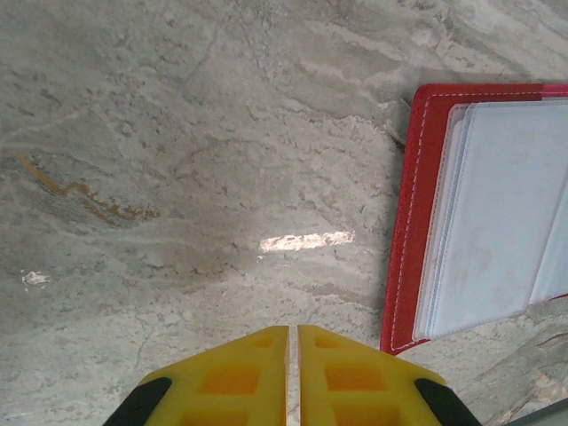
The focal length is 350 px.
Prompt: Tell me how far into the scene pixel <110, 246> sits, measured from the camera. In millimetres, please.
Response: 94 mm.

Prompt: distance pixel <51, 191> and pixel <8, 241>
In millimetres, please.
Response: 17 mm.

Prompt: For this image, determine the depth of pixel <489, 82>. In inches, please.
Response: 4.7 in.

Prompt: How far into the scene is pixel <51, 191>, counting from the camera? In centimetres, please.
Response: 8.4 cm.

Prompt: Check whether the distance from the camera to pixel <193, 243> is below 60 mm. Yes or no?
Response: No.

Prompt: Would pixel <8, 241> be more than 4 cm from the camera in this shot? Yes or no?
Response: Yes.

